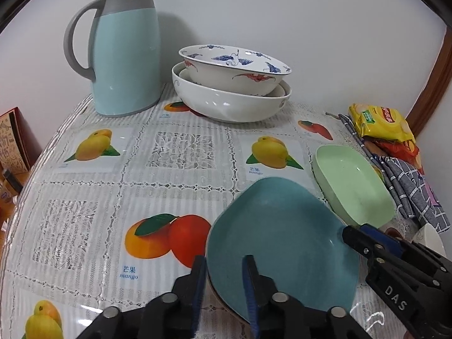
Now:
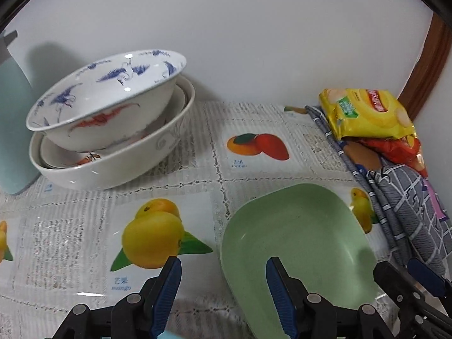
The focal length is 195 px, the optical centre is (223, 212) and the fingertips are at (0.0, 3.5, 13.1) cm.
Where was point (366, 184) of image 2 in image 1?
[379, 165]
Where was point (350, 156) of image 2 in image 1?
[368, 148]
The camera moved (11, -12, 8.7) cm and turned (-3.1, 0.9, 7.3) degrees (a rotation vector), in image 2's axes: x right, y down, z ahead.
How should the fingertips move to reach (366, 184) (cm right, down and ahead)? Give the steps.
Match in image 1: (379, 165)
Lens distortion: too large to triangulate
Depth ≈ 22.1 cm
Right of the camera ≈ 20.3 cm
Down from the camera ≈ -3.9 cm
From the fingertips = (right, down, depth) - fingertips = (20.3, -3.9, 22.1) - (0.0, 3.5, 13.1) = (20.3, -7.4, 9.0) cm
Is that point where the fingertips would close? no
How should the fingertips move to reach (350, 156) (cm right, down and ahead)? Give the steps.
Match in image 1: (368, 148)
Lens distortion: too large to triangulate
Depth ≈ 24.9 cm
Right of the camera ≈ 19.8 cm
Down from the camera ≈ -8.7 cm
From the fingertips = (right, down, depth) - fingertips = (19.8, -8.7, 24.9) - (0.0, 3.5, 13.1) = (19.8, -12.2, 11.8) cm
Is that point where the fingertips would close? no
